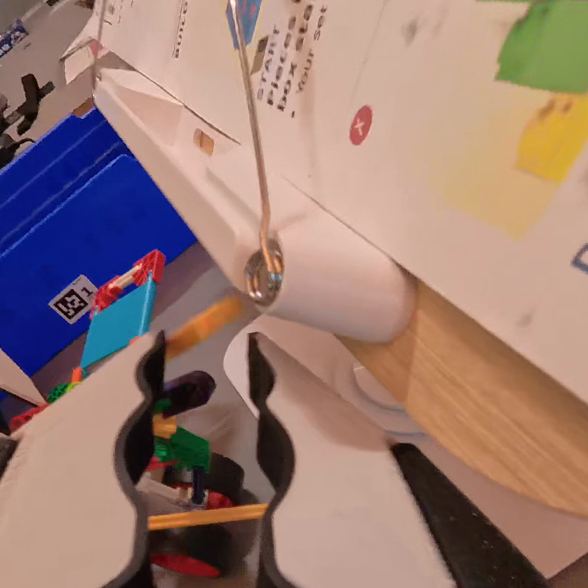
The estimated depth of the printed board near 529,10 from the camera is 8.0 cm.
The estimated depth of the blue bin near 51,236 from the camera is 39.6 cm.
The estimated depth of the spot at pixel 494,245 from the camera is 7.8 cm.
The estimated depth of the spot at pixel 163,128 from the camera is 20.2 cm.
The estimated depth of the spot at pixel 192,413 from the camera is 32.8 cm.
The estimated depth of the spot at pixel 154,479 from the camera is 21.3 cm.
